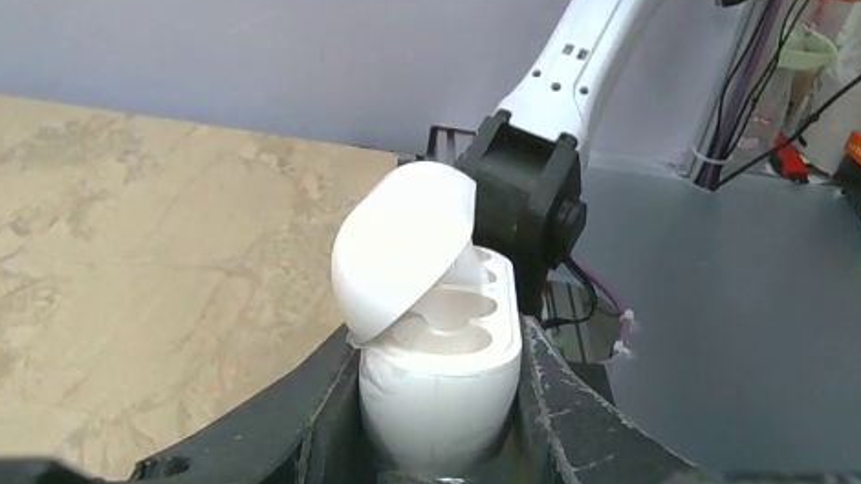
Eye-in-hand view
1. How far back from the lens is the white pebble-shaped charging case? Reply in plain English.
The white pebble-shaped charging case sits about 9.6 cm away.
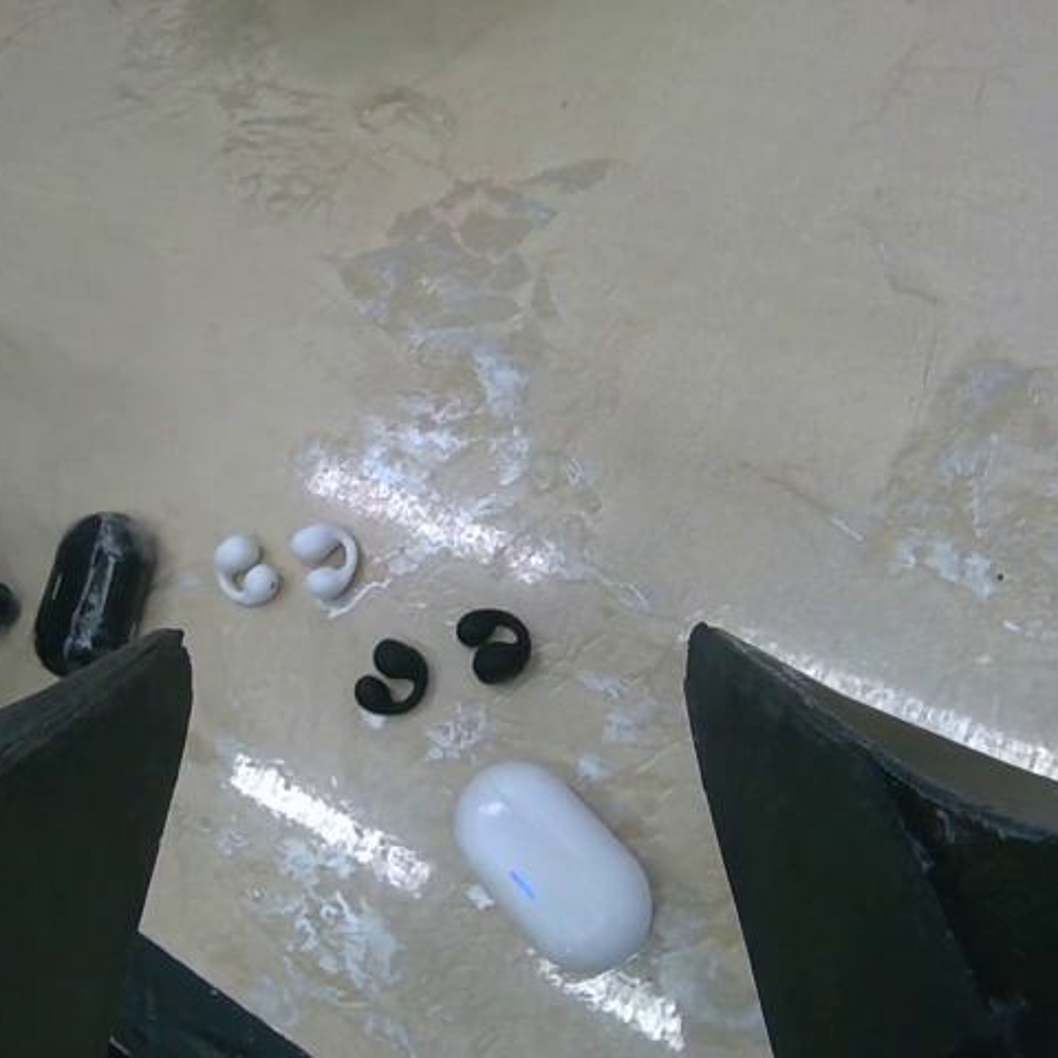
2. How far back from the lens is the white charging case? Reply in plain English.
The white charging case sits about 25.3 cm away.
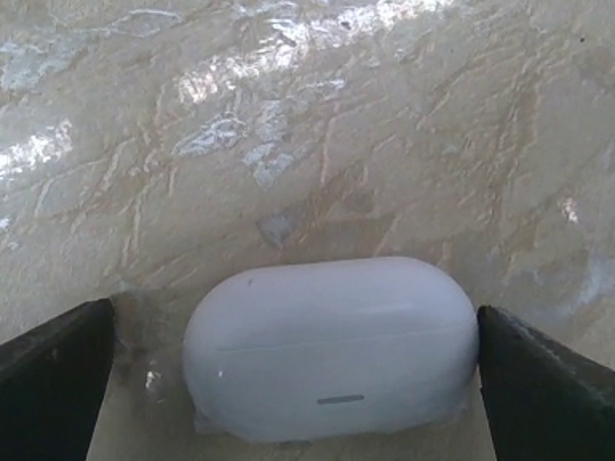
3. How far back from the lens is the white charging case located at column 313, row 351? Reply in plain English.
The white charging case located at column 313, row 351 sits about 13.2 cm away.
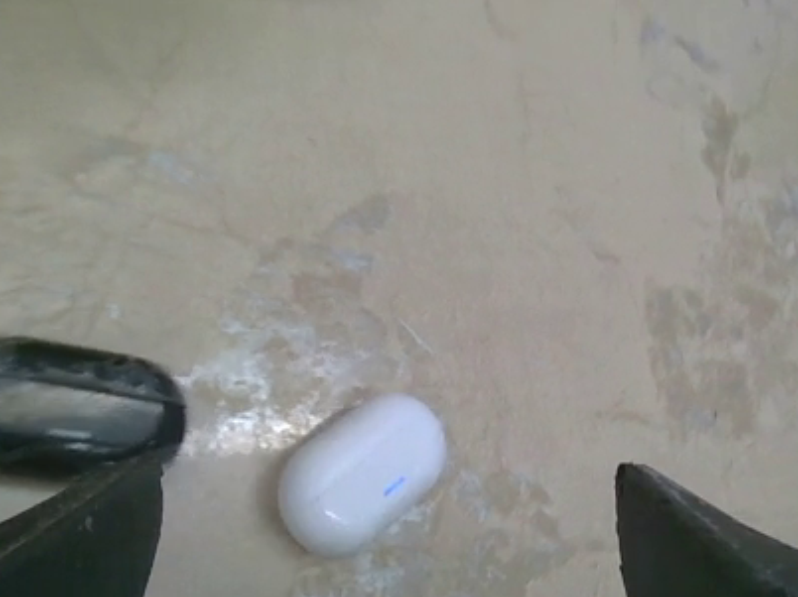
4. How far back from the lens is the small black oval hinged case located at column 24, row 405? Reply in plain English.
The small black oval hinged case located at column 24, row 405 sits about 20.8 cm away.
